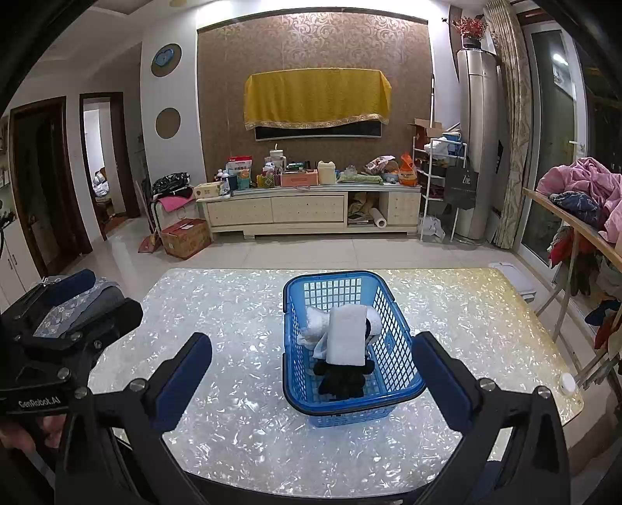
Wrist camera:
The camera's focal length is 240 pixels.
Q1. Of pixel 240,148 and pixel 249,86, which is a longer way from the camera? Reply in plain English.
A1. Of pixel 240,148 and pixel 249,86, the more remote from the camera is pixel 240,148.

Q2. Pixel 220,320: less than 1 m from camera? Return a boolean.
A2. true

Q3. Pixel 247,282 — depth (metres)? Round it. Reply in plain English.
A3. Pixel 247,282 has a depth from the camera of 0.7 m.

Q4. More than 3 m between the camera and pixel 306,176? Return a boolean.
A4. false

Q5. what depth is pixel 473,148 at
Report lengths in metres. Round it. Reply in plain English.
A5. The distance between the lens and pixel 473,148 is 1.4 m.

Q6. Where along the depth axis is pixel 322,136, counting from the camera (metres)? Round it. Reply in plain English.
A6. Measured from the camera, pixel 322,136 is 1.7 m away.

